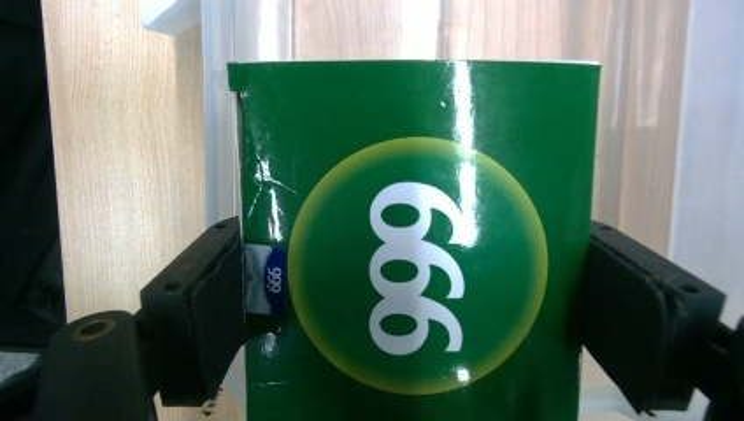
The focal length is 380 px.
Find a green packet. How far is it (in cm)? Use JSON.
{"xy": [416, 162], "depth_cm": 7.6}
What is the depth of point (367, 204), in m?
0.077
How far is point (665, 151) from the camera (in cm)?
20.4
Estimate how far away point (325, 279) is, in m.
0.080
